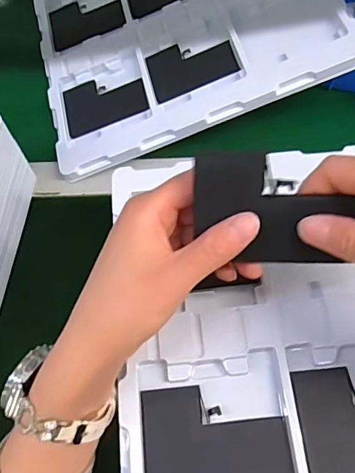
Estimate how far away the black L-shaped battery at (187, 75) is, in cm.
47.3
